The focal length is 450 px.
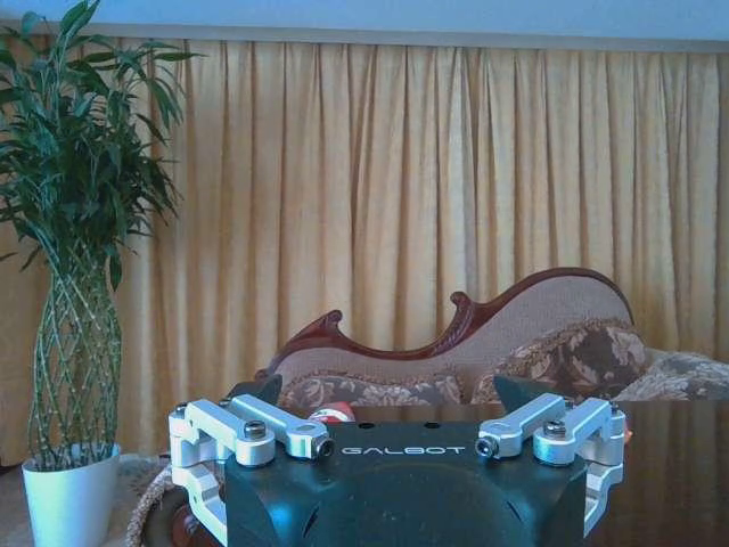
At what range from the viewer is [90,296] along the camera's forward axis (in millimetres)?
1773

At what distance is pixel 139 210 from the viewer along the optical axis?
6.702ft

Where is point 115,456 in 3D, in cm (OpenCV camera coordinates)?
(-103.7, 73.1, 183.9)

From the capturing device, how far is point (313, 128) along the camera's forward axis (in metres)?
2.52

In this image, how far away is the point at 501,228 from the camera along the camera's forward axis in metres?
2.57

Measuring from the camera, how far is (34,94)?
1.61 m

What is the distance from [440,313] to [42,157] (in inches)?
76.15

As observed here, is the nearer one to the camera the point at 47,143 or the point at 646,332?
the point at 47,143

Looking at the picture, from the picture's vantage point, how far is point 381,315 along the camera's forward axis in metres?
2.52

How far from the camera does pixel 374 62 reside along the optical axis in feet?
8.29

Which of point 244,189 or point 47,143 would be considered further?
point 244,189

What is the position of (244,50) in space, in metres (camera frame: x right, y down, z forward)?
(-0.677, -1.268, 2.472)

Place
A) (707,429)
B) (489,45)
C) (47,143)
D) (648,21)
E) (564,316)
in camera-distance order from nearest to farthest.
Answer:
(707,429) < (47,143) < (564,316) < (648,21) < (489,45)

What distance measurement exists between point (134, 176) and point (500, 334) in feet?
5.47

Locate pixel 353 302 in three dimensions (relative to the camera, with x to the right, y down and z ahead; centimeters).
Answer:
(-7.1, 12.9, 251.3)

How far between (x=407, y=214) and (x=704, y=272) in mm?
1822

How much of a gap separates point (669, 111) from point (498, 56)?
1.08 metres

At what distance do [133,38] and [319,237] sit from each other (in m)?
1.49

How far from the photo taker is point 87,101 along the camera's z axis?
1.63 m

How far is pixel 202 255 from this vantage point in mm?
2458

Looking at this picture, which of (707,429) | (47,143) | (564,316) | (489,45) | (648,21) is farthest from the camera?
(489,45)

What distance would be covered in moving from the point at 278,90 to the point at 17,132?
1.27 metres
